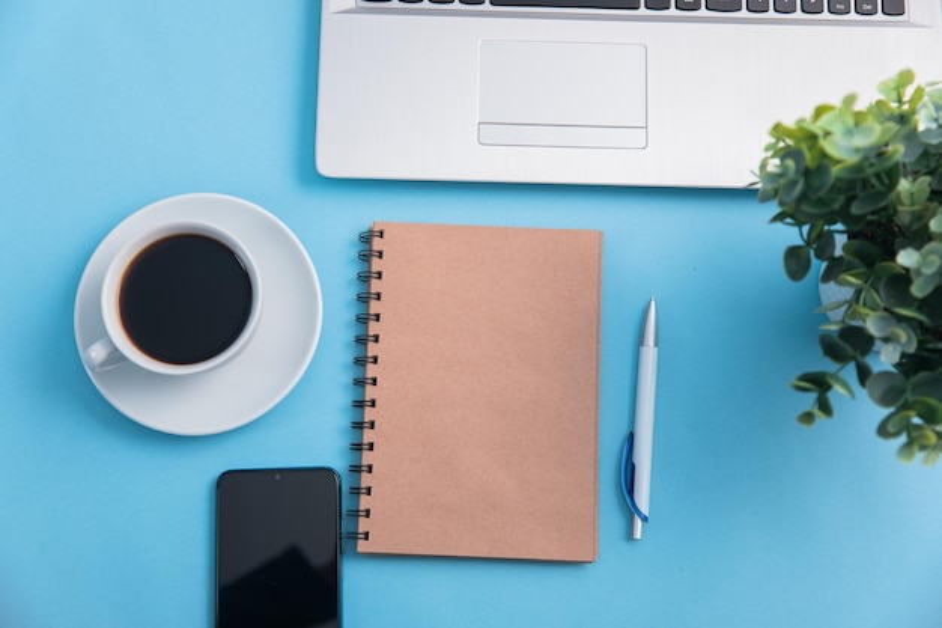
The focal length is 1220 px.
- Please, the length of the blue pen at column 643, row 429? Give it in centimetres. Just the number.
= 14.6
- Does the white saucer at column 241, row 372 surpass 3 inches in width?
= Yes.
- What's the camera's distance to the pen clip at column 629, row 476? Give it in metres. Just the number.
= 0.738
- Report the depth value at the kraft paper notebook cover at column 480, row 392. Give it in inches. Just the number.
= 29.2
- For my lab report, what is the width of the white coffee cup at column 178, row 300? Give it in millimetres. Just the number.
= 89
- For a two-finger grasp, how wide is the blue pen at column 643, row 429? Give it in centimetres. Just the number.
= 1.1
